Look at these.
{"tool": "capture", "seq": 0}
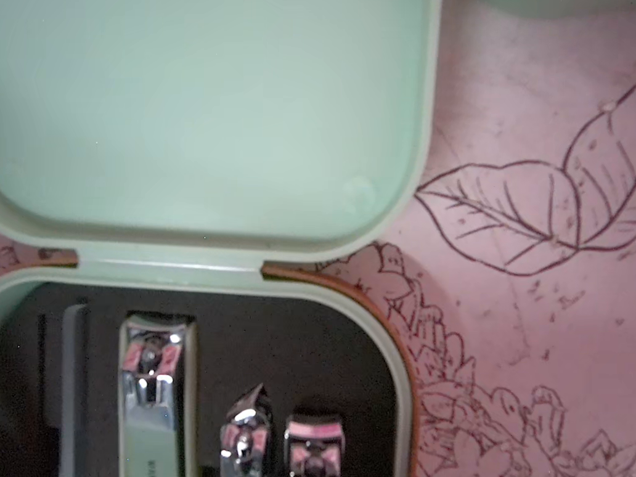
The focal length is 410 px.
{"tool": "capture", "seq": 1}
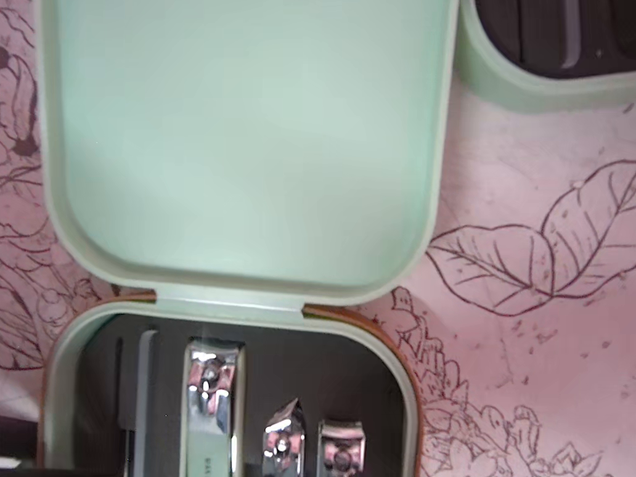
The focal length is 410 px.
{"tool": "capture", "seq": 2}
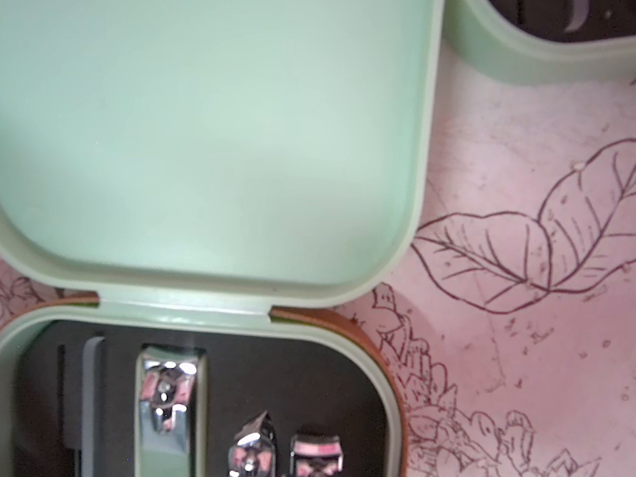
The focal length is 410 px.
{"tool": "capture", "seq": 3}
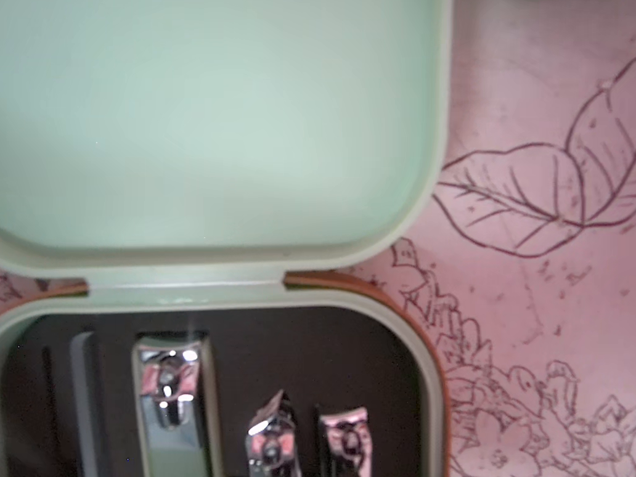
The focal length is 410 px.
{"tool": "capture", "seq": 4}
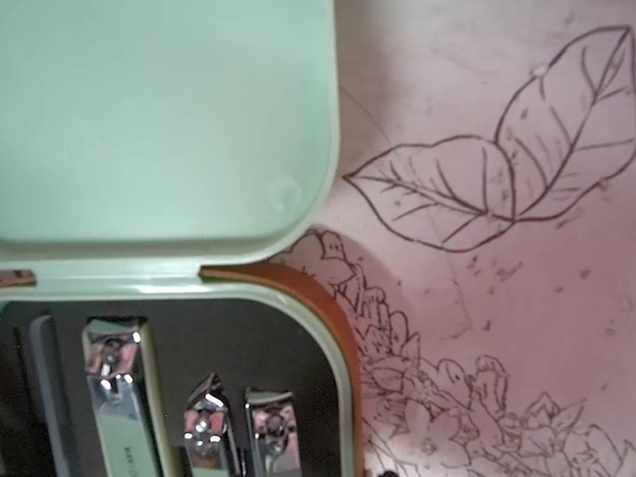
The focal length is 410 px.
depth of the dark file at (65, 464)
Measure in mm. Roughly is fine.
~111mm
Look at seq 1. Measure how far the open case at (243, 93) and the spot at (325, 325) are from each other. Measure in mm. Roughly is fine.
~62mm
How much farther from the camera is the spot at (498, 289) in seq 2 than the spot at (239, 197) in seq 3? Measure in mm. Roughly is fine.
24mm
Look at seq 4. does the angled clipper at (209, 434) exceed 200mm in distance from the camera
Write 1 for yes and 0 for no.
0
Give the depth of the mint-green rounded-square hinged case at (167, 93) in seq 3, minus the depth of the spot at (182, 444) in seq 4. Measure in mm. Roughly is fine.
-22mm
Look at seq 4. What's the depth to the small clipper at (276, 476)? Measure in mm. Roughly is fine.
~102mm
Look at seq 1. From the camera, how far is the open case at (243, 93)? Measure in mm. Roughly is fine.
~112mm
